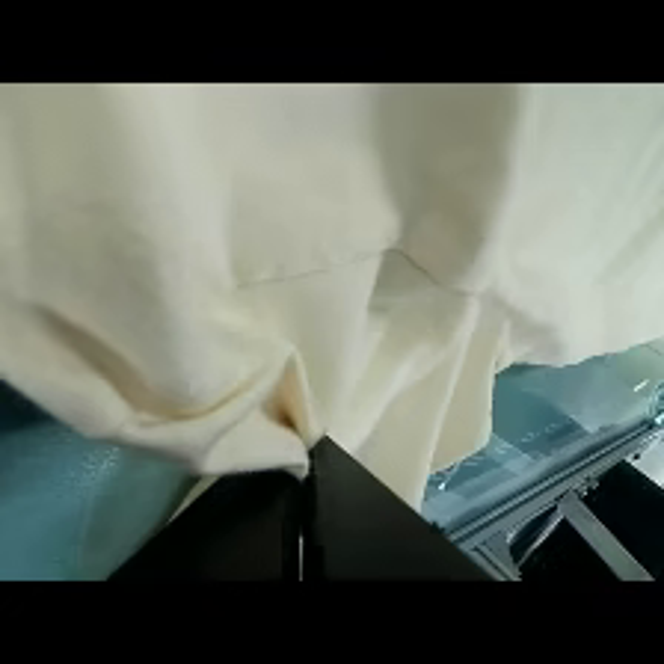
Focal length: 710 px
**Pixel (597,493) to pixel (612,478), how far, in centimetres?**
1.8 cm

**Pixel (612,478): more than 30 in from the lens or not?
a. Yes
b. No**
b.

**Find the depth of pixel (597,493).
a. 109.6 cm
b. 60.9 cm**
b.

